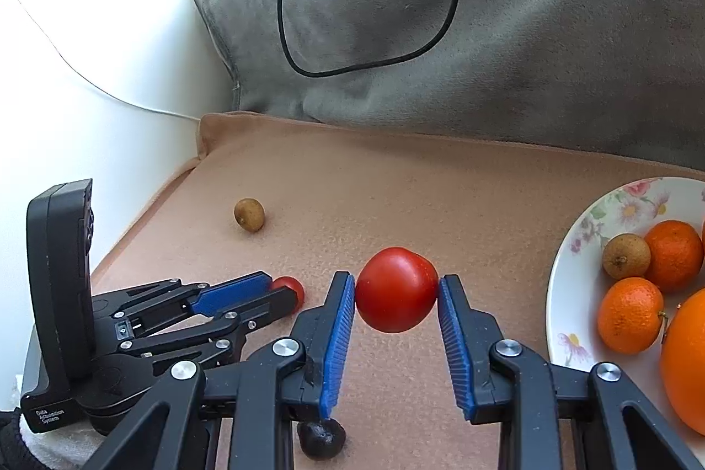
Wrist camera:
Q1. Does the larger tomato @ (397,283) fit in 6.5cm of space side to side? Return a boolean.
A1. True

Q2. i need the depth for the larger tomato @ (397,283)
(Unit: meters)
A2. About 0.116m.

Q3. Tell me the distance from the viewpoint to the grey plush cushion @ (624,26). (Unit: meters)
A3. About 0.135m.

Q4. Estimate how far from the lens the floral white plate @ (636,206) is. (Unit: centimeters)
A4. About 16.4cm.

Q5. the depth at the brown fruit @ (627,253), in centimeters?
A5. About 13.5cm.

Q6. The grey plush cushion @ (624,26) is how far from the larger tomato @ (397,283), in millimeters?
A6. About 176mm.

